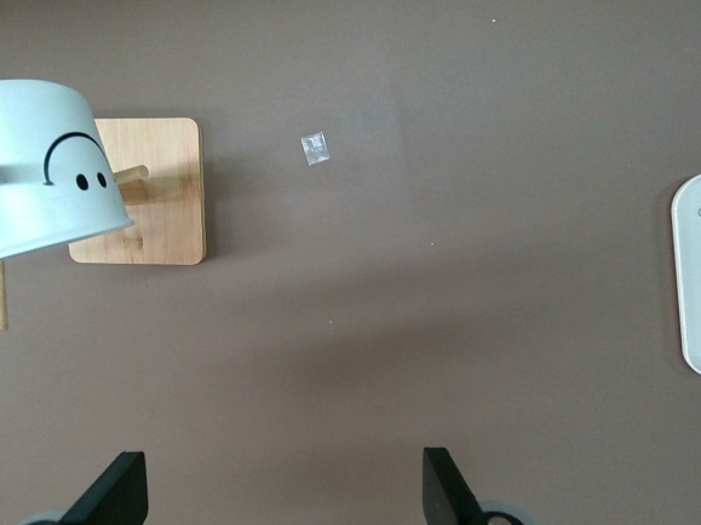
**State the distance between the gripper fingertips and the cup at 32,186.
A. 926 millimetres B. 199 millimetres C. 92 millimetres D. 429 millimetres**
B.

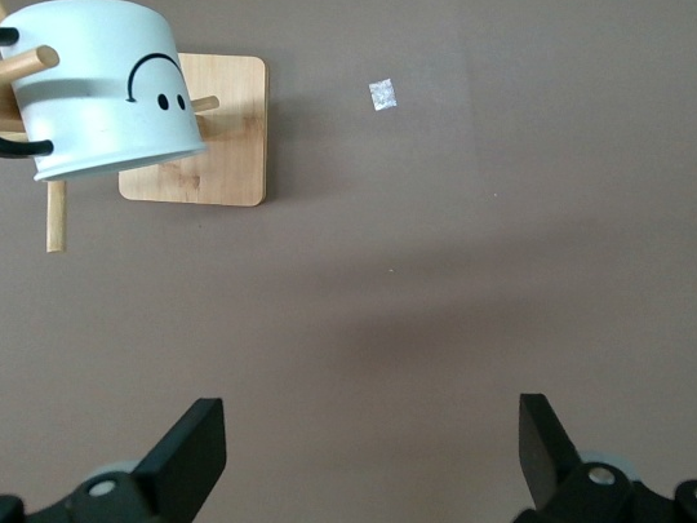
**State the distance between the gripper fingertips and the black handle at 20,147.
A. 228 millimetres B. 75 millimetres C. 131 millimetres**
A.

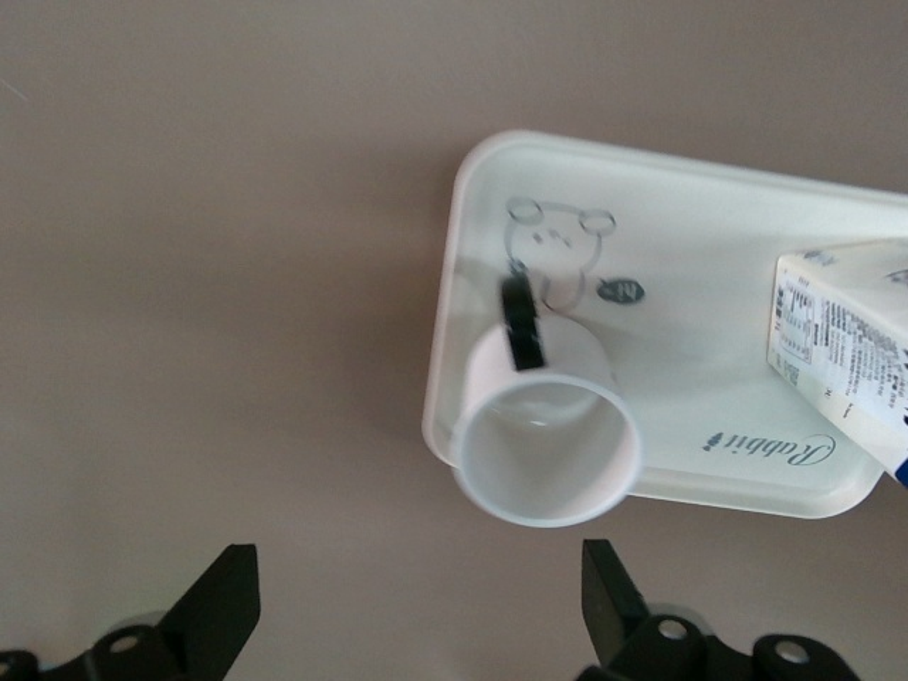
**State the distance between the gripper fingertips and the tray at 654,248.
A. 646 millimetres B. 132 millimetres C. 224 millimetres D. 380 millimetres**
C.

